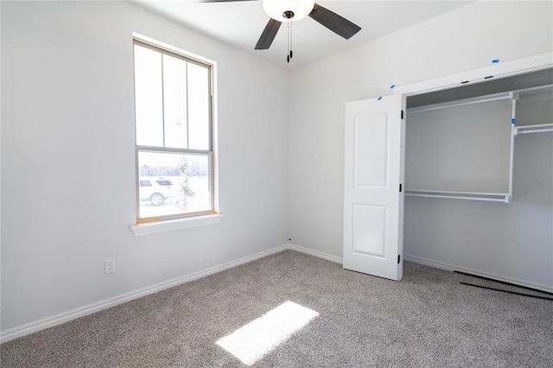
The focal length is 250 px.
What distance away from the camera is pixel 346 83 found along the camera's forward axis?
137 inches

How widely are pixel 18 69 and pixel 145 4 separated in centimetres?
124

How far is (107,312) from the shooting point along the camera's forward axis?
7.52 ft

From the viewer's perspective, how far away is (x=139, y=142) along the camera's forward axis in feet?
8.61

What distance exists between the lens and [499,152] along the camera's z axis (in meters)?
3.00

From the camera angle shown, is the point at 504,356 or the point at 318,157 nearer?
the point at 504,356

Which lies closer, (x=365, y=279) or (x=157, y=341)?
(x=157, y=341)

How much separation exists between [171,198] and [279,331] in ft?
5.90

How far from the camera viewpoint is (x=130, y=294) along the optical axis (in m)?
2.51

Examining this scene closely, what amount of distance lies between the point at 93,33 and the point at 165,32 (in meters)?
0.68

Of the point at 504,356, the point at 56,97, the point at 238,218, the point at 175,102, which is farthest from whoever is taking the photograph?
the point at 238,218

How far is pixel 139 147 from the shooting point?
2.60 m

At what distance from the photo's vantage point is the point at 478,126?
3127 mm

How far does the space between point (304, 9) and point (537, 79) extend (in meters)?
2.72

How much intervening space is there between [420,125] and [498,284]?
7.00 feet

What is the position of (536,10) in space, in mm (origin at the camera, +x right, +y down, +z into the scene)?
(2252, -1503, 2207)

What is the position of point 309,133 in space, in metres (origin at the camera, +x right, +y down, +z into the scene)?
(0.51, -0.78, 3.93)

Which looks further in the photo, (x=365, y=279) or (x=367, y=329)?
(x=365, y=279)

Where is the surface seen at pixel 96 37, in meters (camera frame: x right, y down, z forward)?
(-1.60, -1.30, 2.26)

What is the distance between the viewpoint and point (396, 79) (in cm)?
304

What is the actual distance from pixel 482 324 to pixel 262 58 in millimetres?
3862

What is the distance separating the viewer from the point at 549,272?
2701mm

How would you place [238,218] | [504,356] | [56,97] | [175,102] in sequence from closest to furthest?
[504,356] → [56,97] → [175,102] → [238,218]
